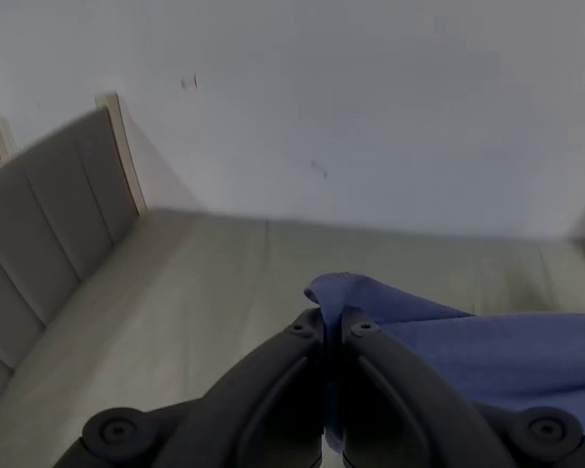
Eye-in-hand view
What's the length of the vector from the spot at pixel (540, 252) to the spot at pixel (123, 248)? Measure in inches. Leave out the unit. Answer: 46.3
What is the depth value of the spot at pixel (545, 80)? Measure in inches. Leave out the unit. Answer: 18.4
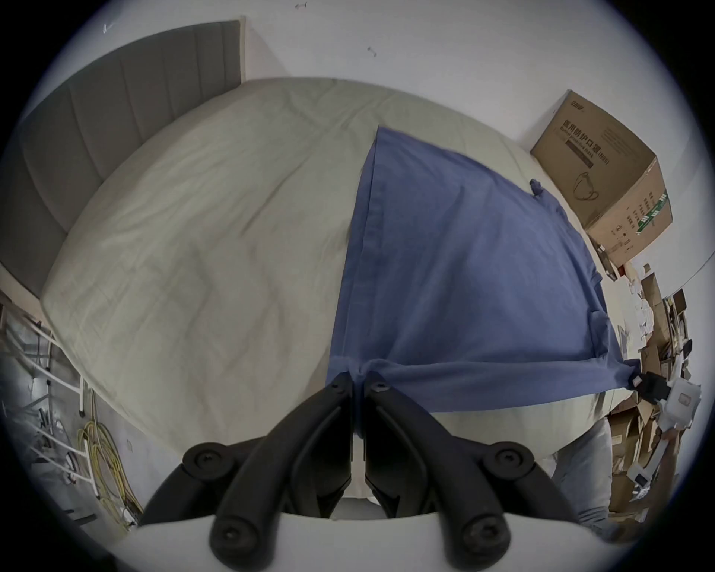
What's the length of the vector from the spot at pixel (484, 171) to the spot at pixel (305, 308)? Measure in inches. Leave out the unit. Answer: 17.7
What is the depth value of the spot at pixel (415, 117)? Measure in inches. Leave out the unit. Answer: 18.2
